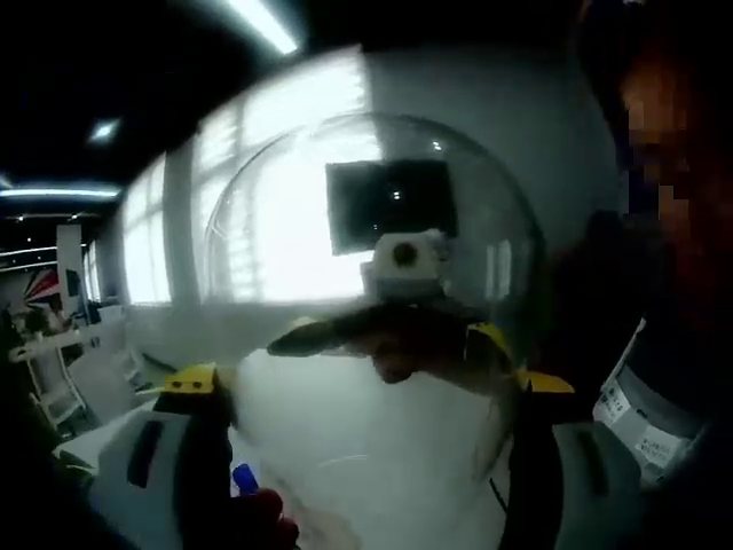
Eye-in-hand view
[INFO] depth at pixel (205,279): 68.4 inches
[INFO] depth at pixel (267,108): 60.9 inches
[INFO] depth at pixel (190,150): 70.0 inches
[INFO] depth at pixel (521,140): 42.0 inches
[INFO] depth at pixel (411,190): 41.3 inches
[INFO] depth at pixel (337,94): 55.0 inches
